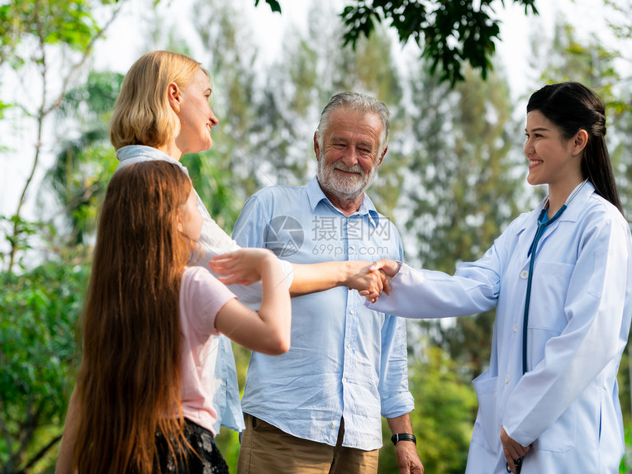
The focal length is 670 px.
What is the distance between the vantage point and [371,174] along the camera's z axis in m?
2.43

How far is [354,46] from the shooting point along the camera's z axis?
362 centimetres

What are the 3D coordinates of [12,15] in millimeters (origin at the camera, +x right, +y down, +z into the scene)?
(-3430, -2510, 7668)

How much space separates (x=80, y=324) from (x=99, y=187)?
7.21m

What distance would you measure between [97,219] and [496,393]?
125cm

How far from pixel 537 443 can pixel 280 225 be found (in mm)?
1079

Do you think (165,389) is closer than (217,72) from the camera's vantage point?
Yes

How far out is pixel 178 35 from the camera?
3.46m

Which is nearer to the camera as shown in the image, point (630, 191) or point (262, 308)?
point (262, 308)

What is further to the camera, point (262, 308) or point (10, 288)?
point (10, 288)

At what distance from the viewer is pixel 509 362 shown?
6.45 feet

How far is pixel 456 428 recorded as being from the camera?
10.5 m

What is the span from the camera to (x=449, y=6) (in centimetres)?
340

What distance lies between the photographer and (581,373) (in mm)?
1749

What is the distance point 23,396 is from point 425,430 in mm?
6099

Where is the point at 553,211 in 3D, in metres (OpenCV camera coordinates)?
(0.73, -0.08, 2.05)

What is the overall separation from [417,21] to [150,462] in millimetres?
2690

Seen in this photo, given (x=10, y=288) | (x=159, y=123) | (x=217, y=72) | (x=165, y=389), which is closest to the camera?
(x=165, y=389)

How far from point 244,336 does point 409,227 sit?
1.33 meters

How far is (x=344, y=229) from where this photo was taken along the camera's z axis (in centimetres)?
242

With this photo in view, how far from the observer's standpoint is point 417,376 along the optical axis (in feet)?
34.3

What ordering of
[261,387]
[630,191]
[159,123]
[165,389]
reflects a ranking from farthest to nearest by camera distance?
1. [630,191]
2. [261,387]
3. [159,123]
4. [165,389]

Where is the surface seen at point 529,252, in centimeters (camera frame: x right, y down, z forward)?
(65, 5, 203)
